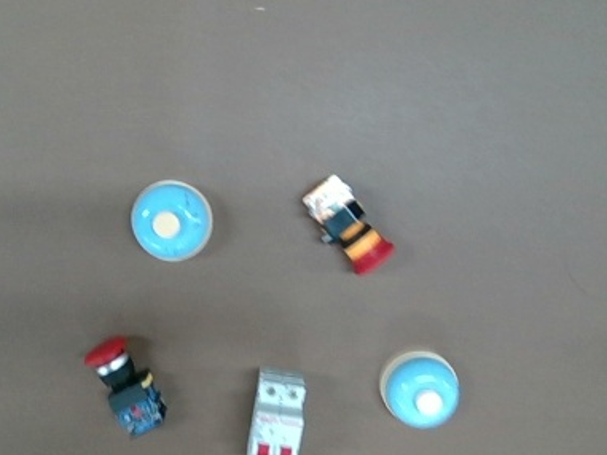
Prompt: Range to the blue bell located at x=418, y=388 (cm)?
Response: 49.1 centimetres

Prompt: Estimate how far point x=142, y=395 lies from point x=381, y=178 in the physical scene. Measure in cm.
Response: 26.0 centimetres

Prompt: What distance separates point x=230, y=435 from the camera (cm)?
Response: 52.0 centimetres

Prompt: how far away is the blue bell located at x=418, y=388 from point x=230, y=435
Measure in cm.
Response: 16.6 centimetres

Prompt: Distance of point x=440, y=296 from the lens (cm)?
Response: 51.9 centimetres

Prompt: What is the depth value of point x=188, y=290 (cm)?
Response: 50.6 centimetres

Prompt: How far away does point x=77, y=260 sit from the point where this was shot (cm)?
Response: 49.8 centimetres

